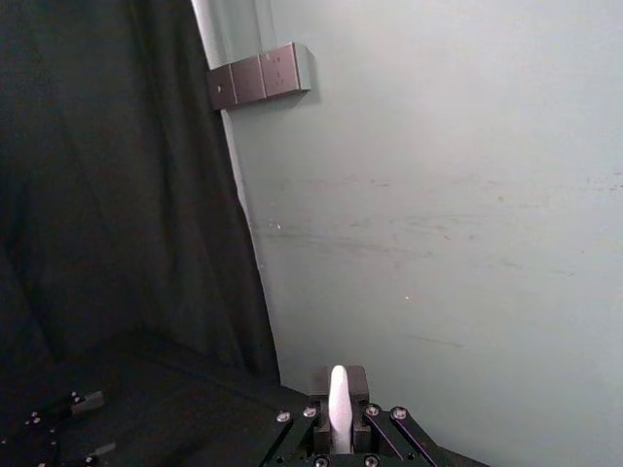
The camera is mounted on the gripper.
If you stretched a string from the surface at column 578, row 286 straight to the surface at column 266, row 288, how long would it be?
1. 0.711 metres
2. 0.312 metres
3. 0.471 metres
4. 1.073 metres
1.
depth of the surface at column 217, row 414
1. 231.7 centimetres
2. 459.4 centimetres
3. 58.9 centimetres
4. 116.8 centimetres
3.
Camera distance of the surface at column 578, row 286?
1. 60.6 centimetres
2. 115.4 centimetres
1.
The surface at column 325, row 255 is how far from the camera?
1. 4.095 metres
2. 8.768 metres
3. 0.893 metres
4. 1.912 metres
3.
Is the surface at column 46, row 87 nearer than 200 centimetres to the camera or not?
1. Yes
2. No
1.
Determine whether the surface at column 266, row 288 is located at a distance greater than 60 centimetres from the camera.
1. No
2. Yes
2.
